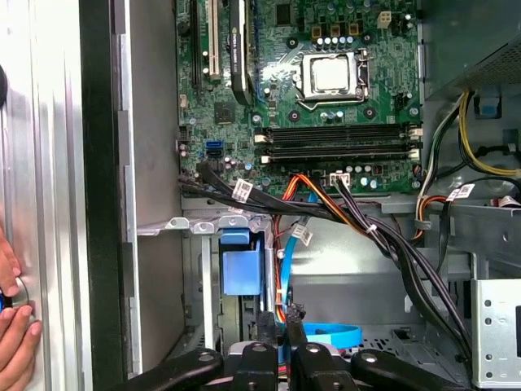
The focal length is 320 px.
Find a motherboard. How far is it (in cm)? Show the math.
Position in the image: (294, 87)
Endpoints: (179, 98), (420, 98)
Span in the image = 420 - 179 = 241 px
Real span ≈ 24.4 cm
Depth = focal length · real span / span in the image = 320 · 24.4 / 241 = 32.4 cm
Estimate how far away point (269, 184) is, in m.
0.327
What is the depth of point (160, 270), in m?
0.285
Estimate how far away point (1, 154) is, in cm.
37.3
